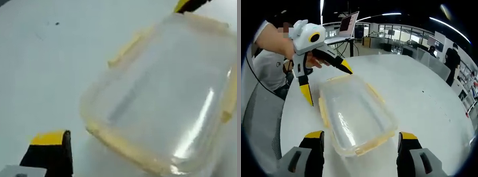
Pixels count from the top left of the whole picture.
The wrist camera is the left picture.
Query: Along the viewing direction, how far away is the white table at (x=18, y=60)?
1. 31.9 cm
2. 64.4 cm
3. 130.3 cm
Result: 1
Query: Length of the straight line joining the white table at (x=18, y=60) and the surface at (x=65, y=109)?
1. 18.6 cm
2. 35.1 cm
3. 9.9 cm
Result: 1
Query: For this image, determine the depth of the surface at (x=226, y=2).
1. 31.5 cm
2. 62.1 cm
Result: 1
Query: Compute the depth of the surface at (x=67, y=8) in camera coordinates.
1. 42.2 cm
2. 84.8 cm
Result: 1
